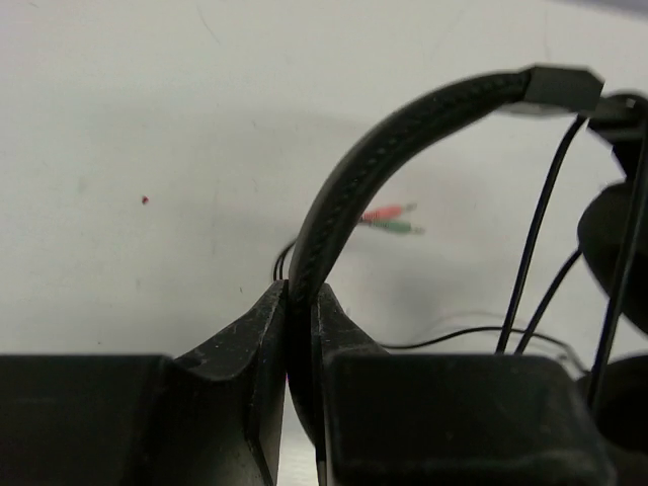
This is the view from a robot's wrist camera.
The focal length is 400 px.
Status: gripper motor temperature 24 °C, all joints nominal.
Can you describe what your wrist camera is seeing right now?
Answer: My dark gripper fingers are around the curved black band of a headset, with its black cables and a red and a green plug over a whitish surface.
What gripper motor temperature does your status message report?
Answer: 24 °C
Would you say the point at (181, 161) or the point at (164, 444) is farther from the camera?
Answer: the point at (181, 161)
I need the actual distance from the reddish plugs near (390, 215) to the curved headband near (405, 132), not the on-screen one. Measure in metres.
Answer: ~0.215 m
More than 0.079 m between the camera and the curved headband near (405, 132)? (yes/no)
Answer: yes
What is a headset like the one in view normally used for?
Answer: It is worn on the head to listen to audio.
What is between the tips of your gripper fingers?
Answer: The headset's black headband
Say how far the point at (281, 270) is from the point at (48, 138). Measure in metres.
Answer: ~0.217 m
